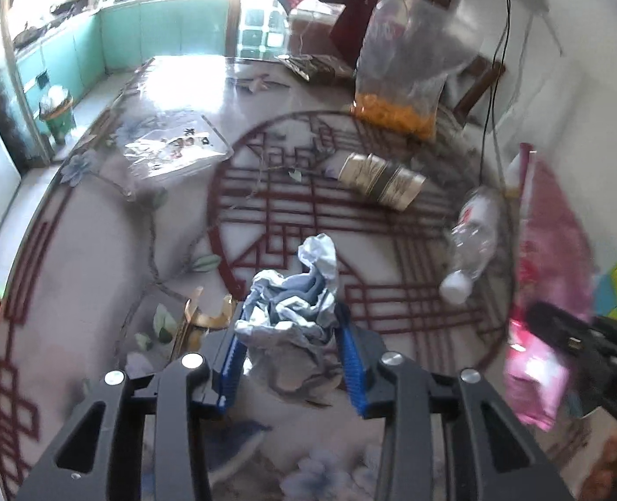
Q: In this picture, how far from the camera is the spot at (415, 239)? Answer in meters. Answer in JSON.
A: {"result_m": 0.298}
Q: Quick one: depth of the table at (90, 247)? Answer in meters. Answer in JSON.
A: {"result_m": 0.200}
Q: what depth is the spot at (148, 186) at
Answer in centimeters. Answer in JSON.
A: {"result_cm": 25.1}
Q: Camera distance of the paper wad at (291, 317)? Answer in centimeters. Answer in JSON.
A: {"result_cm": 9.9}
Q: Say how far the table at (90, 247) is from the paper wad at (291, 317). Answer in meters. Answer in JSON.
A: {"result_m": 0.231}
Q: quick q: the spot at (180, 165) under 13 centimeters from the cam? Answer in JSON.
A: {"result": false}
